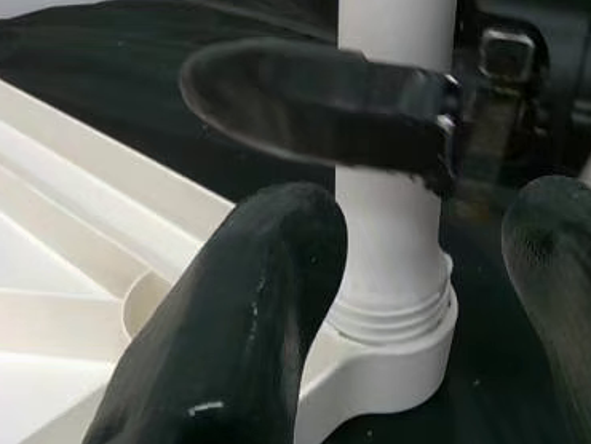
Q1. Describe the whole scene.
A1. A white plastic piece with raised ribs lies on a dark surface, with an upright white tube standing in its rounded corner. Dark gripper fingers reach in around the tube, and a blurry black part crosses in front of it near the top.

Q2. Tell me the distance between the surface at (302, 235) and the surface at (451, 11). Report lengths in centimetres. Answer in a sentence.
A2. They're about 10.6 centimeters apart.

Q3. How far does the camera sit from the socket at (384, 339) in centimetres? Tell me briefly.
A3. Somewhere near 23.4 centimeters.

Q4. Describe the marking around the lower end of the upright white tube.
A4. Raised horizontal rings

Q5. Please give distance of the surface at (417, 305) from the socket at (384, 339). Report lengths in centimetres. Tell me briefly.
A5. About 1.7 centimeters apart.

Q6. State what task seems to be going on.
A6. Fitting or removing a white tube

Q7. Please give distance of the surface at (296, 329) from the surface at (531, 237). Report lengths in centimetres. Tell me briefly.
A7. About 3.6 centimeters.

